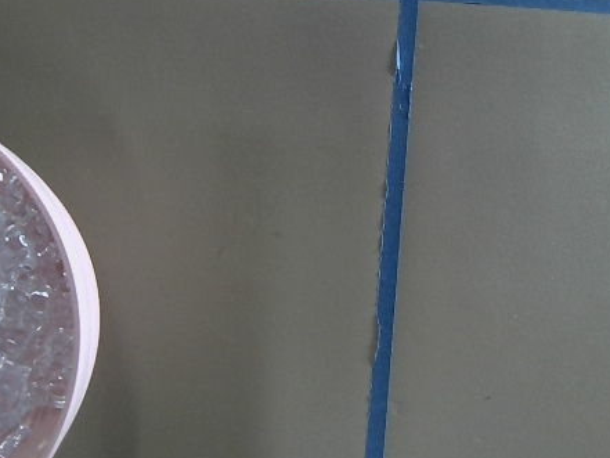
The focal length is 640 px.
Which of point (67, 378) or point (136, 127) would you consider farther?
point (136, 127)

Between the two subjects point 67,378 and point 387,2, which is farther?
point 387,2

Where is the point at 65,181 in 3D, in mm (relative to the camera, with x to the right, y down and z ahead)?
(-131, -26, 359)

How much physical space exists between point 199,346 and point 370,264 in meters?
0.104

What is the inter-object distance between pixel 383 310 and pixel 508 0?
7.24 inches

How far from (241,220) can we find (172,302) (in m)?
0.059

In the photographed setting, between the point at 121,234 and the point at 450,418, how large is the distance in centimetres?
20.8

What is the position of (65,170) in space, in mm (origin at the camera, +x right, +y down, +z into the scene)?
(-131, -32, 359)

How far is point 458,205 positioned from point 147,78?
18.5 cm

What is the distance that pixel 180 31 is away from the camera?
14.02 inches

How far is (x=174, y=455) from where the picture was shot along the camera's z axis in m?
0.356

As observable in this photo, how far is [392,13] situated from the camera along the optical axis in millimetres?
350

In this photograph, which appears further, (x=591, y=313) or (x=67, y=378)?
(x=591, y=313)

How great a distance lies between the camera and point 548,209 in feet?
1.135

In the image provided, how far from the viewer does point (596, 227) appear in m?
0.345

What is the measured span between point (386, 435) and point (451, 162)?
0.508ft

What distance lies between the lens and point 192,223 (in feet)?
1.167

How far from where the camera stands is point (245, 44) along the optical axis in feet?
1.162

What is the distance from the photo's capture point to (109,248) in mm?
358

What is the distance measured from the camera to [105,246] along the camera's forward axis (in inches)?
14.09

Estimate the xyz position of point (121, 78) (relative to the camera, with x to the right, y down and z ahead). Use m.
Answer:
(-0.100, -0.083, 0.358)
